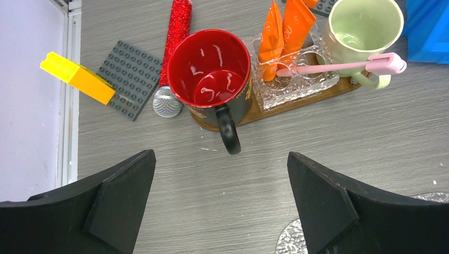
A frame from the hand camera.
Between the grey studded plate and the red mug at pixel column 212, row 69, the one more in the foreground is the red mug.
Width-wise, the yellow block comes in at 3.7 cm.
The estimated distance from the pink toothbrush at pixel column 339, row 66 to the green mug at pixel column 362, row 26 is 13.2 cm.
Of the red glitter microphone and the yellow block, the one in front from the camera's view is the yellow block.
